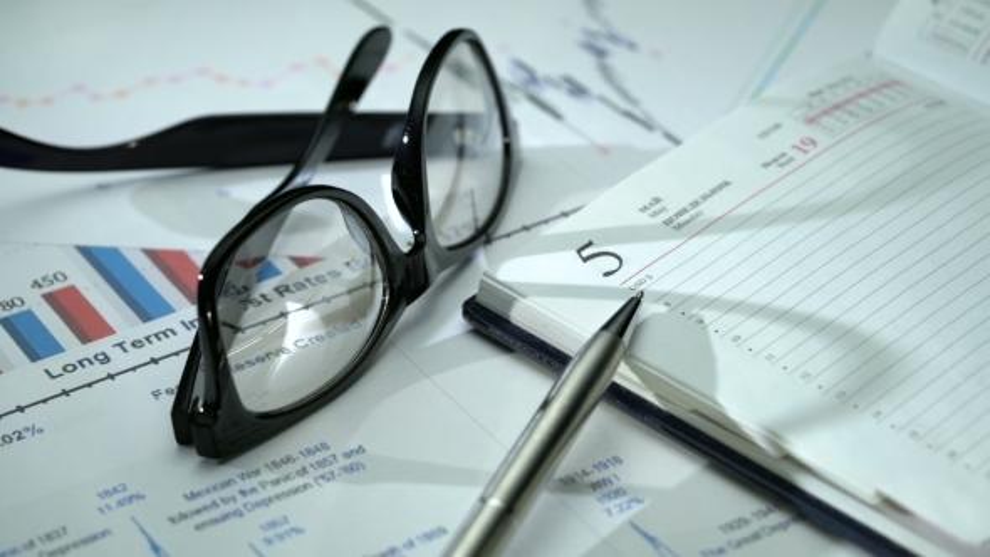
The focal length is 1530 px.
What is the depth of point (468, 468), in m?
0.341
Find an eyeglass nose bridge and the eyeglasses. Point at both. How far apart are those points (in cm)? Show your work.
Eyeglass nose bridge: at (420, 272), depth ~ 37.7 cm
Eyeglasses: at (343, 254), depth ~ 37.4 cm
Gap in the image plane ~ 1.9 cm
Depth gap = 37.7 - 37.4 = 0.3 cm
Straight-line distance = sqrt(gap in the image plane**2 + depth gap**2) = sqrt(1.9**2 + 0.3**2) = 1.9 cm
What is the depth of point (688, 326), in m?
0.352
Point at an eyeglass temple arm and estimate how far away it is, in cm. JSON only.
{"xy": [339, 106], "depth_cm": 43.3}
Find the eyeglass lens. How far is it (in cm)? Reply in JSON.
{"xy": [299, 304], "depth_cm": 36.5}
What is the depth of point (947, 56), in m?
0.432
